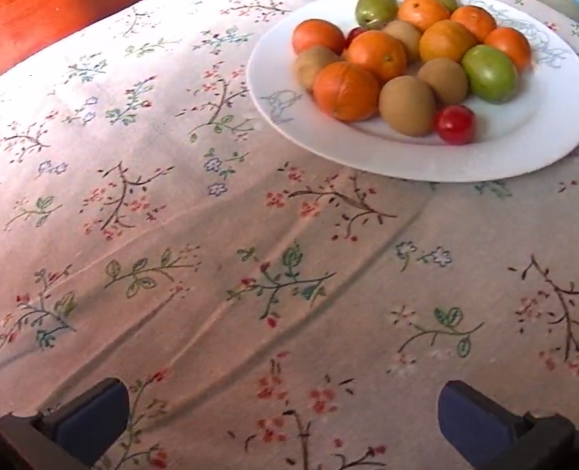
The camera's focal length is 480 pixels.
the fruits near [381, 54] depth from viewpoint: 24.1 centimeters
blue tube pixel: not in view
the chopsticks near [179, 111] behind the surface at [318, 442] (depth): chopsticks not found
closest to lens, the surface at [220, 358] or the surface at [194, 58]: the surface at [220, 358]
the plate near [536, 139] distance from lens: 21.6 centimeters
